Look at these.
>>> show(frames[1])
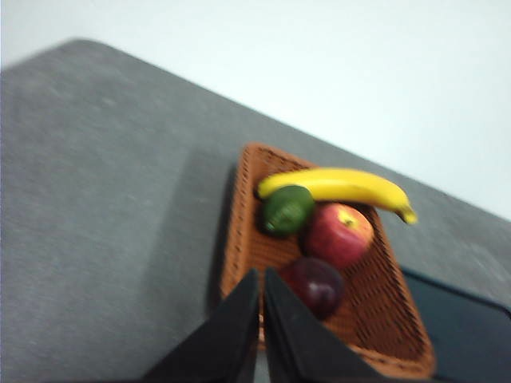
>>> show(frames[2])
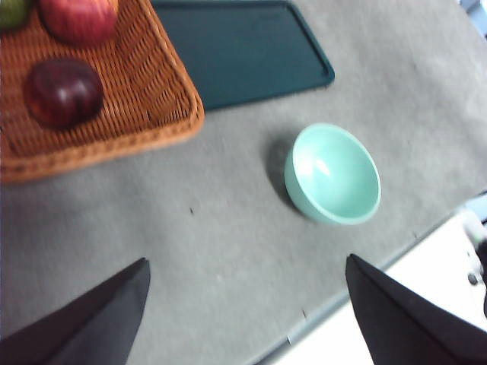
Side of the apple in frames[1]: right.
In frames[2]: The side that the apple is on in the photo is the left.
